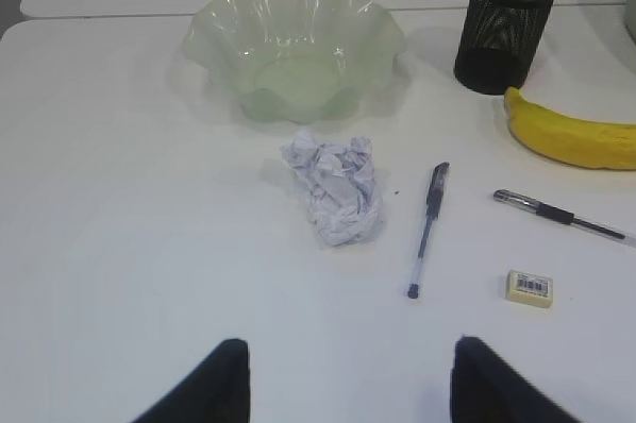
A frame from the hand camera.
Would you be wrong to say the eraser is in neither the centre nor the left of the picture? no
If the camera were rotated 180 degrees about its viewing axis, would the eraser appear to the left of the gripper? yes
